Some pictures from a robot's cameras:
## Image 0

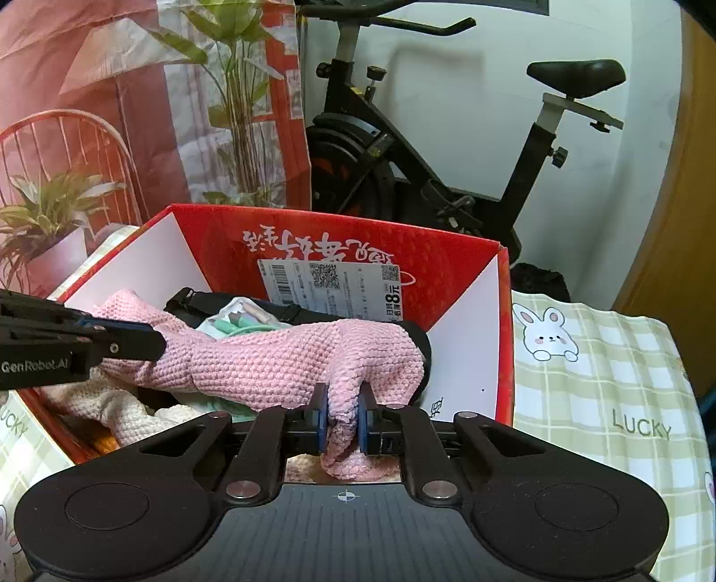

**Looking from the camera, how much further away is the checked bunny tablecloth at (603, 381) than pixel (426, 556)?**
Just about 0.222 metres.

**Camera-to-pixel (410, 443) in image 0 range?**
I'd estimate 0.074 metres.

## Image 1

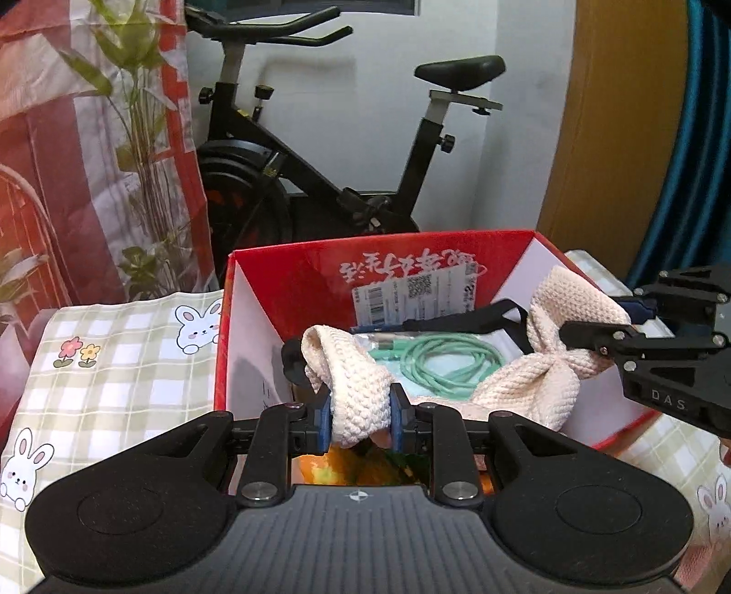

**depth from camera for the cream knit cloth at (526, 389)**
Looks like 0.182 metres.

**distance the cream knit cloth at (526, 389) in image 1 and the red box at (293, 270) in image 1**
I get 0.207 metres.

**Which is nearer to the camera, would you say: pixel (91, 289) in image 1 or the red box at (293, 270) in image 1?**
Should be the red box at (293, 270) in image 1.

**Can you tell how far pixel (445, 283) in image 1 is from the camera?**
Looks like 0.337 metres.

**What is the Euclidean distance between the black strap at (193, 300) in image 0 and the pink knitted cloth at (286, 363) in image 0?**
That's roughly 0.185 metres.

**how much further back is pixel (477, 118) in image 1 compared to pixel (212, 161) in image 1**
by 0.164 metres

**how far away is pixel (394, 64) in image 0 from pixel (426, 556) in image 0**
It comes to 1.282 metres.

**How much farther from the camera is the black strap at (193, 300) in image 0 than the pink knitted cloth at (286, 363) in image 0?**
0.143 metres more distance.

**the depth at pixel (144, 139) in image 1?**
It's 0.548 metres away.

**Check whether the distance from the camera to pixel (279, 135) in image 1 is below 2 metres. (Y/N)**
Y

